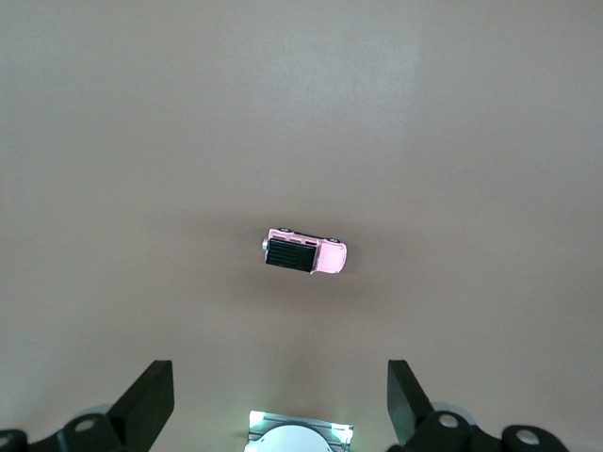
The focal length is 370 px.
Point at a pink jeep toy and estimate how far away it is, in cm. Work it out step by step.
Position in the image: (294, 250)
Opposite edges: (263, 243), (345, 260)
Size in the image = sqrt((345 - 263)^2 + (260 - 243)^2) = 84 px
True size ≈ 12.9 cm
Distance from the camera = focal length * true size / size in the image = 370 * 12.9 / 84 = 56.8 cm
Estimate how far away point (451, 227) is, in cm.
57.4
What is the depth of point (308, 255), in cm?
54.5
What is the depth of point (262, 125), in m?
0.548
